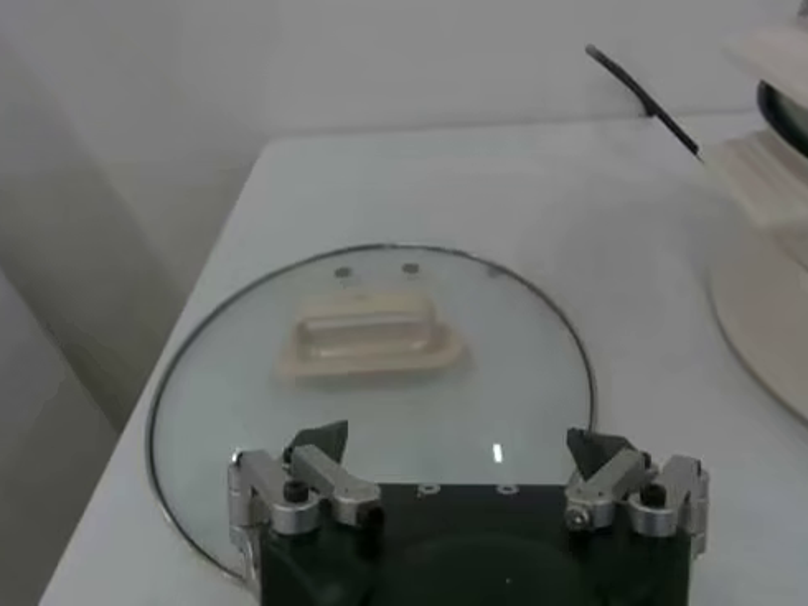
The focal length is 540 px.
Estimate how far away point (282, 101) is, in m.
0.60
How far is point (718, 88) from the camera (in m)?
0.61
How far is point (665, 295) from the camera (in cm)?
40.1
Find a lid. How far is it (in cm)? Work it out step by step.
Position in the image: (399, 340)
Edges: (147, 453), (573, 332)
Apparent span = sqrt((573 - 147)^2 + (453 - 332)^2) = 443 px
Actual span ≈ 28.0 cm
Depth = focal length * actual span / apparent span = 540 * 28.0 / 443 = 34.1 cm
